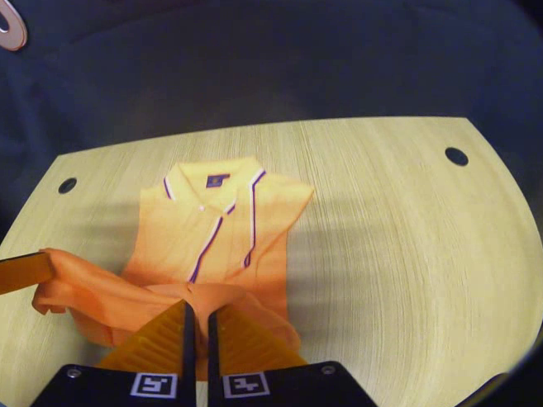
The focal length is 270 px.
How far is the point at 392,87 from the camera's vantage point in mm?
444

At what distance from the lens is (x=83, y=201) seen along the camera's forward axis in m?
0.429

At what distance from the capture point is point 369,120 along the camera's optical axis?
1.750 feet

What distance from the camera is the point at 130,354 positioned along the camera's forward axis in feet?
0.253

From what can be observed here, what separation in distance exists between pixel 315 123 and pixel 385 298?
1.331ft

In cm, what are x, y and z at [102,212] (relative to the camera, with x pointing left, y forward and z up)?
(29.8, 40.6, -2.2)

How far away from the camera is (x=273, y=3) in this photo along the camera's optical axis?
0.986 feet

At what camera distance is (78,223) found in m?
0.391

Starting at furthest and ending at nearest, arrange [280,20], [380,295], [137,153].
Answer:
[137,153] > [280,20] > [380,295]

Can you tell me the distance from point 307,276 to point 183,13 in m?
0.471

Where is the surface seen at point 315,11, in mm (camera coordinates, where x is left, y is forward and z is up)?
(-100, 314, 332)

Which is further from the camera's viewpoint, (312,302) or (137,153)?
(137,153)

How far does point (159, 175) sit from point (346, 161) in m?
0.346

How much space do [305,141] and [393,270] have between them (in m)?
0.310

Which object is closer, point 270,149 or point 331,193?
point 331,193

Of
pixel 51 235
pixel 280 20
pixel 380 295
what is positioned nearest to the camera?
pixel 380 295

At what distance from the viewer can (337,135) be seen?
1.650ft

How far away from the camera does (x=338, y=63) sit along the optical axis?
0.405 metres

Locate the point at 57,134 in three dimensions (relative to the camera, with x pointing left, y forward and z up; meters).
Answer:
(0.535, 0.494, 0.205)

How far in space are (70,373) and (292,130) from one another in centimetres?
53.9

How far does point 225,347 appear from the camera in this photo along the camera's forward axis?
9.4 cm

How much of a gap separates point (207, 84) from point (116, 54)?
187mm

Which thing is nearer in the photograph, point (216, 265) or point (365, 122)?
point (216, 265)
